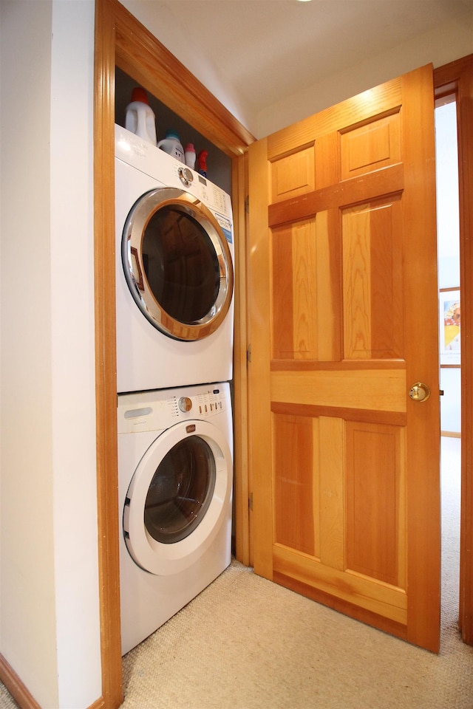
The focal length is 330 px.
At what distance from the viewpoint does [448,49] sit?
3.89 feet

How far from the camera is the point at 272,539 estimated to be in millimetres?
1459

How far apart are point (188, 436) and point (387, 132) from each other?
4.35 ft

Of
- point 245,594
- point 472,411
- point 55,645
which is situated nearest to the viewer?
point 55,645

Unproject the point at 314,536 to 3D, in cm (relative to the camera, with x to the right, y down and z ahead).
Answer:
(32, 75, 135)

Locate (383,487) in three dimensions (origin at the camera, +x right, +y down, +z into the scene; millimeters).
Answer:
(536, 483, 1195)

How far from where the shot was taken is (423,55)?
1.24m

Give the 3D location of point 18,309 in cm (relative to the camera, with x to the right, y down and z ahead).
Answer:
(-64, -13, 96)

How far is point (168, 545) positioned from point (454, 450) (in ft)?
11.1

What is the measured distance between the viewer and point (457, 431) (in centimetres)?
405

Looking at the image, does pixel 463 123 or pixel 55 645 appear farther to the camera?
pixel 463 123

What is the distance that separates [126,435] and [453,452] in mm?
3552

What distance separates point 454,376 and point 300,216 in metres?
3.87

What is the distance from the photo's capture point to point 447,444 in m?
3.68

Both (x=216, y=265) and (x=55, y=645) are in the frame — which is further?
(x=216, y=265)

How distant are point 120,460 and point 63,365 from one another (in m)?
0.36

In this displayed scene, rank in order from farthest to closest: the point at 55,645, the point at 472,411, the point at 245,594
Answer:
the point at 245,594 > the point at 472,411 > the point at 55,645

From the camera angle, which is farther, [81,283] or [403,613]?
[403,613]

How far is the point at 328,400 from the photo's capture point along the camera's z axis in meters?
1.31

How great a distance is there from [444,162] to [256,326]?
7.26 feet

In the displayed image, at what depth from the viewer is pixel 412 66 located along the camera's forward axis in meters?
1.27

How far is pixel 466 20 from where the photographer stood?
115 cm

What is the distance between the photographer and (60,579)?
84 centimetres
